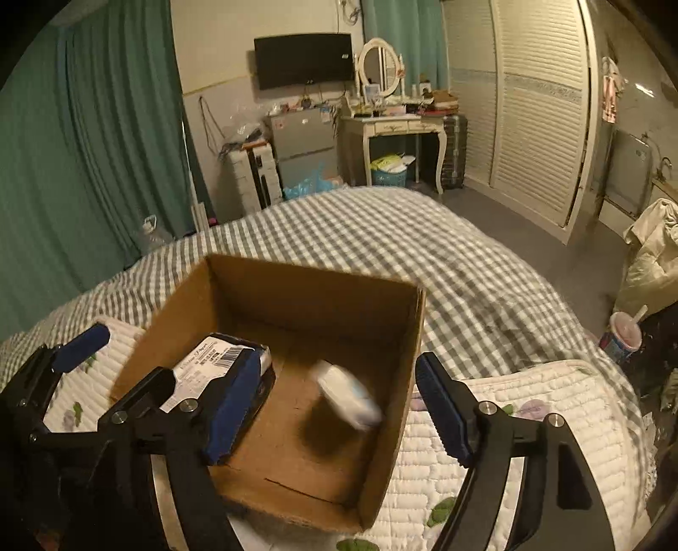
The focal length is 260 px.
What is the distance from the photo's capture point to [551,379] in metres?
0.194

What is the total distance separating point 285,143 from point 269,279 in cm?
149.9

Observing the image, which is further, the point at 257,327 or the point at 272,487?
the point at 257,327

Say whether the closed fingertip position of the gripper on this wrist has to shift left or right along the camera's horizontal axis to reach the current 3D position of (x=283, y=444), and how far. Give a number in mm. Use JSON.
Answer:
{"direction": "left", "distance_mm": 54}

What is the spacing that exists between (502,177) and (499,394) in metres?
2.242

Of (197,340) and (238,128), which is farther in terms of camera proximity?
(238,128)

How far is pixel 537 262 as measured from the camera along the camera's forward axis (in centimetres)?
129.1

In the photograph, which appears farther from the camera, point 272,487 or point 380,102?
point 380,102

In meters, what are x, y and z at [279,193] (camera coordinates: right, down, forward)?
(-0.386, -0.585, 1.595)

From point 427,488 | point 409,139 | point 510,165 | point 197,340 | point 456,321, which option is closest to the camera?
point 427,488

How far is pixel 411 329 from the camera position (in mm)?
208

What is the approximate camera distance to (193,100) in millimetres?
1280

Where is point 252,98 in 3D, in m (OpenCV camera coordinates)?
(-0.616, -1.326, 1.446)

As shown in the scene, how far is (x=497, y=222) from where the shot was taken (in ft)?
5.429

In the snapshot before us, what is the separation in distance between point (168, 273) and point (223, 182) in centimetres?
166.4

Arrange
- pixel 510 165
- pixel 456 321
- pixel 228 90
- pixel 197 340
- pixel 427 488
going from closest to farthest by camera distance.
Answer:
pixel 427 488 < pixel 197 340 < pixel 456 321 < pixel 228 90 < pixel 510 165

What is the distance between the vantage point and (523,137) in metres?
1.387

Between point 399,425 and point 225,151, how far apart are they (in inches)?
76.42

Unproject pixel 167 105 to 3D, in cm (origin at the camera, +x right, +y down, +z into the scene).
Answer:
(-124.8, -130.3, 125.2)

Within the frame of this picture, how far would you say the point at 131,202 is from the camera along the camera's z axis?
1.490 meters

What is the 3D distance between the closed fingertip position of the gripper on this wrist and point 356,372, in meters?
0.146

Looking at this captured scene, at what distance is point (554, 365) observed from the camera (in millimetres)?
205

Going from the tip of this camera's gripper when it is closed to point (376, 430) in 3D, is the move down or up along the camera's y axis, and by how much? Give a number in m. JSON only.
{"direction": "down", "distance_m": 0.103}

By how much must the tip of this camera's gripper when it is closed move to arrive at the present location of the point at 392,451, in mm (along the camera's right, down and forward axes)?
(30, 60, -3)

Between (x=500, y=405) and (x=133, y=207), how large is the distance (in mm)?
2329

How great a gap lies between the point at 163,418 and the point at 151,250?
5.469ft

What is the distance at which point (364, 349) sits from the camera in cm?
27.5
